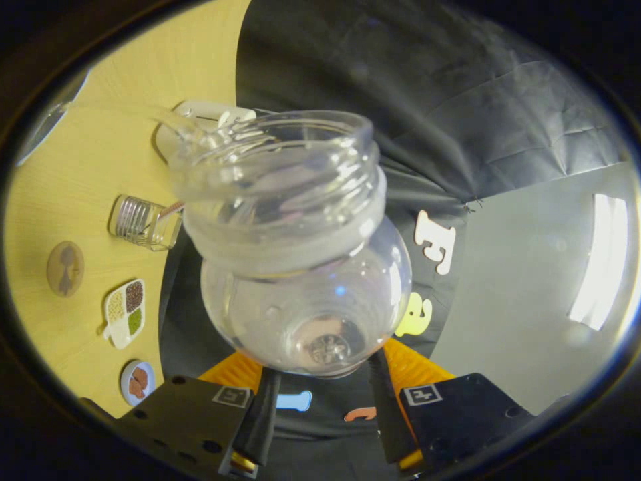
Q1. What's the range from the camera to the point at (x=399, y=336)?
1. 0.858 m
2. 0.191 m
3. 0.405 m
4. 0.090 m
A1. 1

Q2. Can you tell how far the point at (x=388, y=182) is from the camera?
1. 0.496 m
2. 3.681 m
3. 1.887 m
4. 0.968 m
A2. 4

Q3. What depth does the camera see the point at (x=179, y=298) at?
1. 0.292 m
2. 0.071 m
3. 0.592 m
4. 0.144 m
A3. 3

